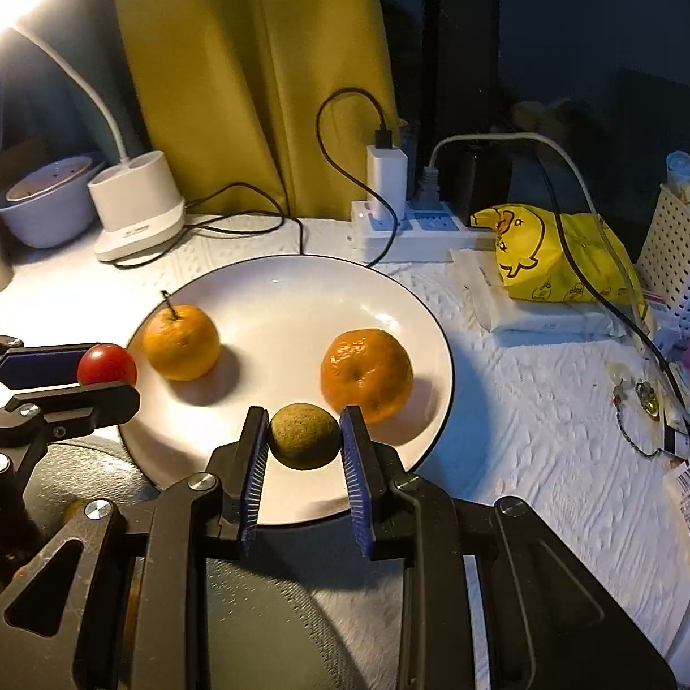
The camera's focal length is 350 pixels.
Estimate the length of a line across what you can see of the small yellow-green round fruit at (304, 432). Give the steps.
Actual span: about 2.3 cm
Edge pixels: (304, 403), (304, 470)
Span in the image = 470 - 403 = 67 px
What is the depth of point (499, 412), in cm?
16.9
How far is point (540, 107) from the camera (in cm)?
27.2
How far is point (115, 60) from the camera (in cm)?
24.5
